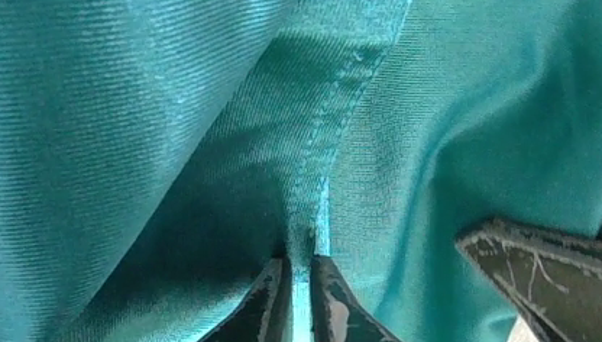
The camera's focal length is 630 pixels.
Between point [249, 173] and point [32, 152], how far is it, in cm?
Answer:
4.9 centimetres
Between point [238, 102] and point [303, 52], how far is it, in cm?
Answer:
1.5 centimetres
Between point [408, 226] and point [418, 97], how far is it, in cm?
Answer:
3.7 centimetres
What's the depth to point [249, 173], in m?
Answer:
0.121 metres
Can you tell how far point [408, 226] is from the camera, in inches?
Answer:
6.3 inches
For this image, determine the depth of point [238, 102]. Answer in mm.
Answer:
112 millimetres
